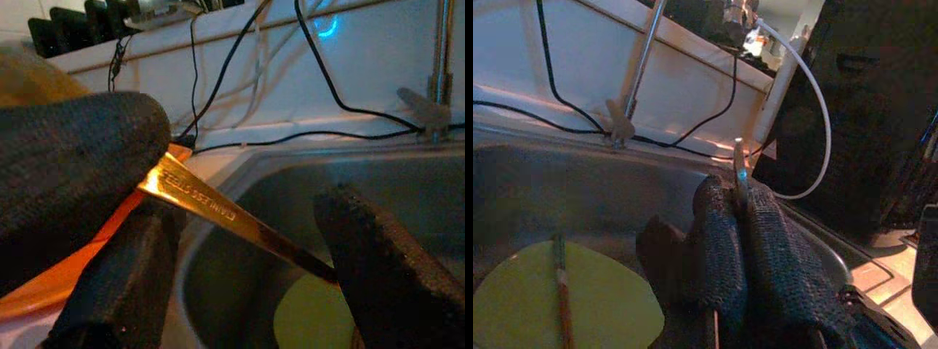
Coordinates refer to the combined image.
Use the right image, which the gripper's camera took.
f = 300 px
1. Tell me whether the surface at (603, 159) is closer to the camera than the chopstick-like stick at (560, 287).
No.
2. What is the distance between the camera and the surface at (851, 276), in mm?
373 millimeters.
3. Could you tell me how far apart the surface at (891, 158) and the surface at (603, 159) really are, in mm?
457 millimeters.
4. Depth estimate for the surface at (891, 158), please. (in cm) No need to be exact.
46 centimeters.
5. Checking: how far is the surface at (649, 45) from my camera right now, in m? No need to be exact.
0.47 meters.
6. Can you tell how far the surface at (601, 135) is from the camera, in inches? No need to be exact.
20 inches.
